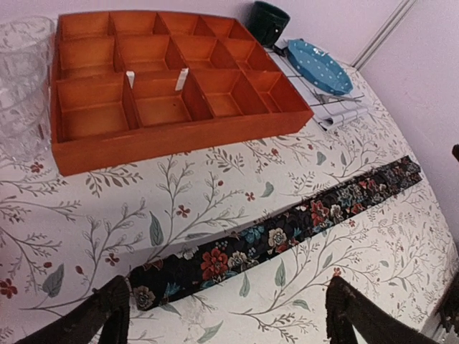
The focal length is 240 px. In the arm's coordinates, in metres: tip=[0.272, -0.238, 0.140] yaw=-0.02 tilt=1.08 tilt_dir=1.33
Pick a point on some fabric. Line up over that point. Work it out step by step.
Fabric: at (163, 281)
Where the gripper would land: (174, 301)
Gap right in the image ≈ -0.012 m
Gap up in the image ≈ 0.016 m
Image right, in the arm's axes = (cos(yaw), sin(yaw)) = (cos(-0.02), sin(-0.02)) = (1.000, -0.020)
Image up, in the arm's axes = (-sin(yaw), cos(yaw)) = (0.020, 1.000)
Move = gap right × image right + gap up × image up = -0.012 × (1.000, -0.020) + 0.016 × (0.020, 1.000) = (-0.012, 0.016) m
New position = tip + move = (0.272, -0.238) + (-0.012, 0.016) = (0.260, -0.222) m
Length of the move = √((-0.012)² + 0.016²) = 0.02000 m
Lined up to begin with (within 0.02 m)? 0.02000 ≥ 0.02, so no
